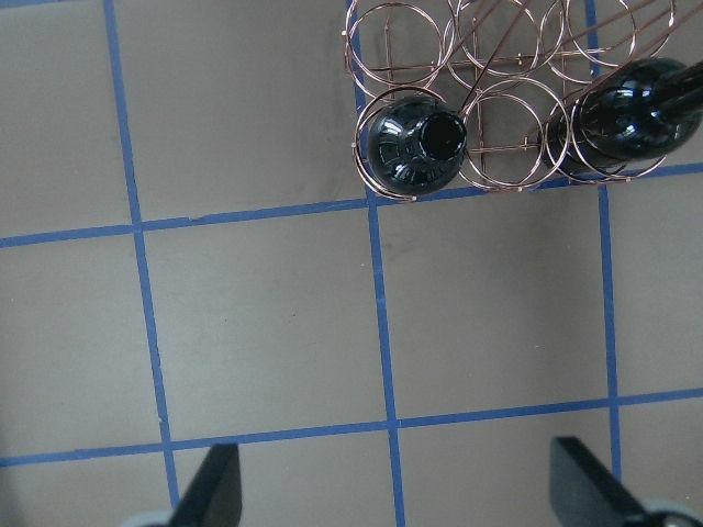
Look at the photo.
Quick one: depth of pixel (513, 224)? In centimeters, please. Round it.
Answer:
53 centimeters
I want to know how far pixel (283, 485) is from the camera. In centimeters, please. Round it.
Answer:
56 centimeters
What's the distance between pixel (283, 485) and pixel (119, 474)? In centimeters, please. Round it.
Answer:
18 centimeters
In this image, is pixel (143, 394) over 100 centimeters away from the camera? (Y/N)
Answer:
N
